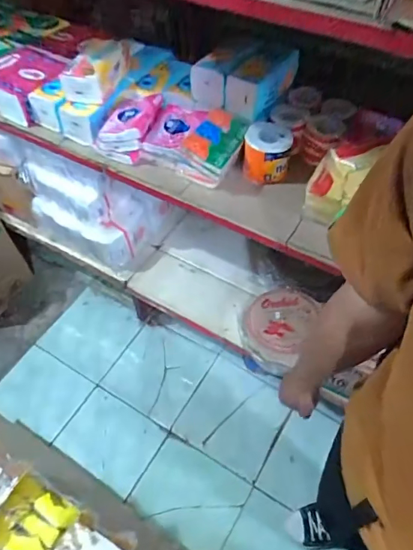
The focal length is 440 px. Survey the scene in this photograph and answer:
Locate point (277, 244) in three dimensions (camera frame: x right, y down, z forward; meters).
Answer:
(0.142, -0.061, 0.886)

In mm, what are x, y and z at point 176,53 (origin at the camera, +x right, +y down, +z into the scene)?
(-79, -580, 1147)

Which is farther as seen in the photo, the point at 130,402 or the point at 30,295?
the point at 30,295

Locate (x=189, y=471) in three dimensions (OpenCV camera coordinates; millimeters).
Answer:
(-48, 571, 1272)

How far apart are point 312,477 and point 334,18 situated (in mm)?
1121

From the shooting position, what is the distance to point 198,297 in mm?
1304

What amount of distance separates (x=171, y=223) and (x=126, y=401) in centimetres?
58.9

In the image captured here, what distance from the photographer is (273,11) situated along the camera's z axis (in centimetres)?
57.1

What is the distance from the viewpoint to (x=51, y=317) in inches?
62.39

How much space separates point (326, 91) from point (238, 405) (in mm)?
929

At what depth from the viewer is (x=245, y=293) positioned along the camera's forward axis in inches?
51.10

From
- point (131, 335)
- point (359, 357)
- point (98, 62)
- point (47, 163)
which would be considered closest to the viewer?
point (359, 357)

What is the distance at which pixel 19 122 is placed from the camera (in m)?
1.06

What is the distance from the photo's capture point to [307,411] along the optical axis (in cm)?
73.7

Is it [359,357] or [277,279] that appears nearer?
[359,357]

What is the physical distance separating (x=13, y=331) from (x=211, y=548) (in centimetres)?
94.8

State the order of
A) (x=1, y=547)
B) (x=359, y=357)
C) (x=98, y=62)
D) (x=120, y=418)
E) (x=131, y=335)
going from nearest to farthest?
(x=359, y=357) < (x=1, y=547) < (x=98, y=62) < (x=120, y=418) < (x=131, y=335)

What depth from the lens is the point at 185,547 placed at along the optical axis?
3.813 ft

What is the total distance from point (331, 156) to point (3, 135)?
2.763 feet

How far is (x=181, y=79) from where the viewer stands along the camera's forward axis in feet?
3.55

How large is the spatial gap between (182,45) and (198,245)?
1.842 ft

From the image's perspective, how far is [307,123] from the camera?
987mm

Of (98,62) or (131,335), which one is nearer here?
(98,62)
